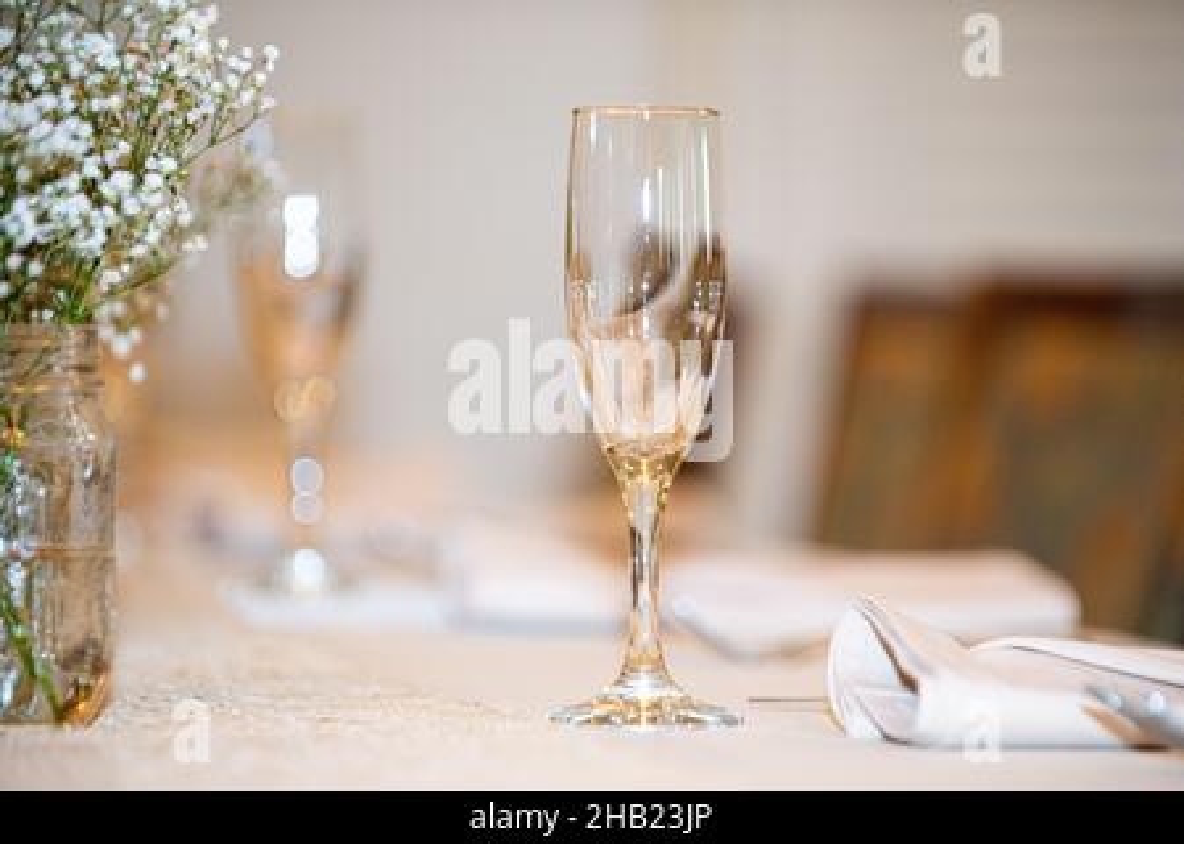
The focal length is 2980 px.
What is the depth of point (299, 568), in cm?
150.7
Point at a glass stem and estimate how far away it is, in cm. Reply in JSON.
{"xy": [644, 584], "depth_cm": 100.5}
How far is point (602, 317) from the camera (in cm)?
97.7
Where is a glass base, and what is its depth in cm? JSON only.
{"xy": [644, 710], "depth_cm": 100.5}
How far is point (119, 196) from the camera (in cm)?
97.8
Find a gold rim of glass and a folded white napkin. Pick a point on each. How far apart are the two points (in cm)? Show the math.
Gold rim of glass: at (644, 112), depth ≈ 98.0 cm
Folded white napkin: at (882, 576), depth ≈ 139.2 cm
Offset across the image ≈ 21.0 cm
Depth offset = 139.2 - 98.0 = 41.2 cm
Distance = √(offset across the image² + depth offset²) = √(21.0² + 41.2²) = 46.2 cm
